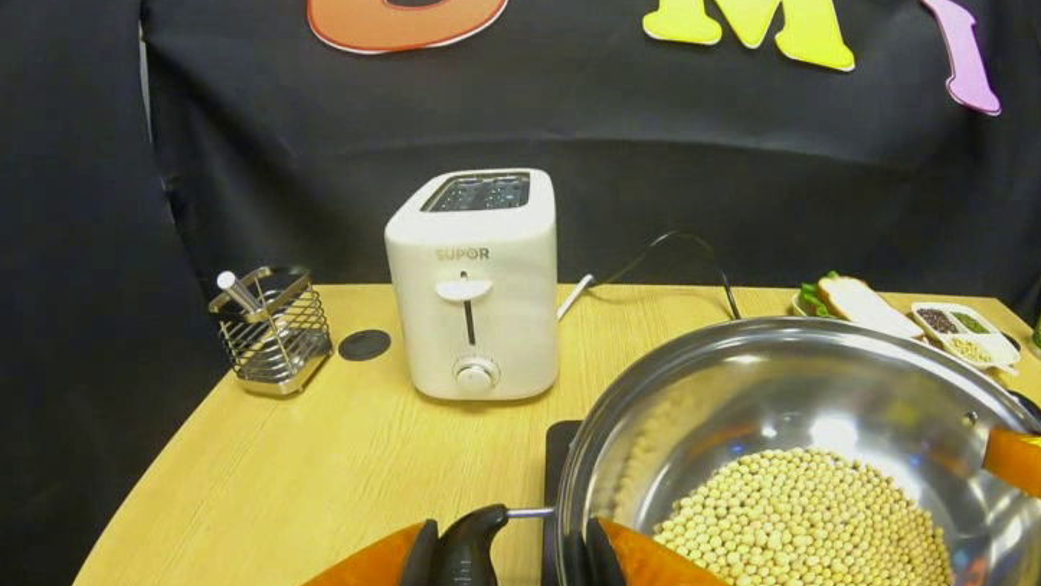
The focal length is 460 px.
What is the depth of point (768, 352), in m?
0.216
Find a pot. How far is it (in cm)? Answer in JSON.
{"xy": [776, 382], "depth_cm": 21.9}
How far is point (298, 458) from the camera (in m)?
0.287
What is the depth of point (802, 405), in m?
0.221
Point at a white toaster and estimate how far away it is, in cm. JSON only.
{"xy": [468, 238], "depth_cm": 27.3}
